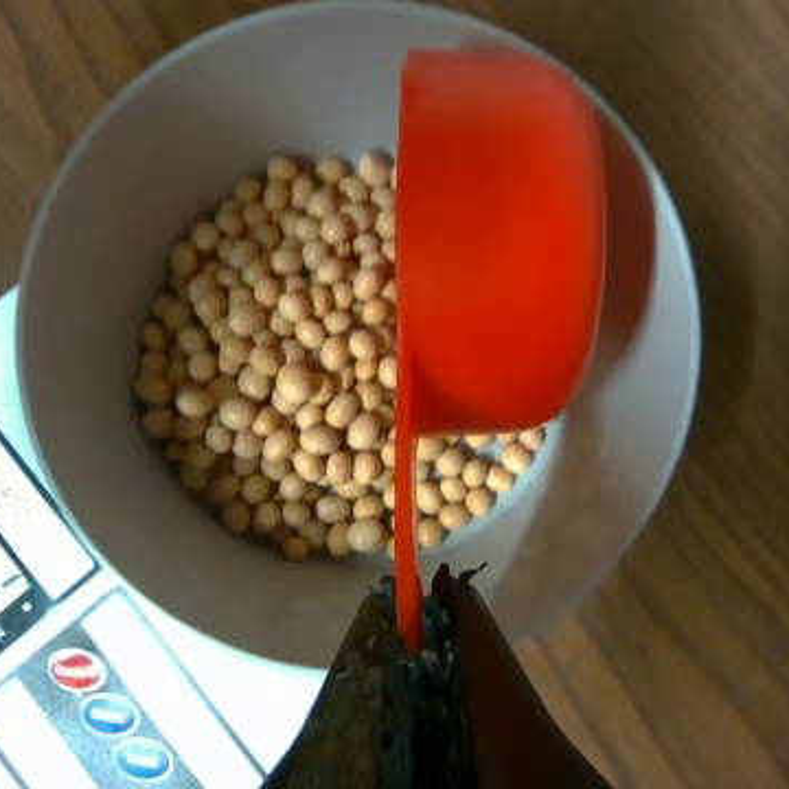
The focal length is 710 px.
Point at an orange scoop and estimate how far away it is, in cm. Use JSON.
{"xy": [502, 198], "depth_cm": 9.6}
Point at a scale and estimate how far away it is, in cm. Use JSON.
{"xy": [93, 698], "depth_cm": 18.3}
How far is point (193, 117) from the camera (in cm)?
13.8
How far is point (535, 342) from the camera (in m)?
0.099
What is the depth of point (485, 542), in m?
0.154
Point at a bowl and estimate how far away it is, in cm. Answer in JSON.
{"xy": [279, 86], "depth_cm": 14.0}
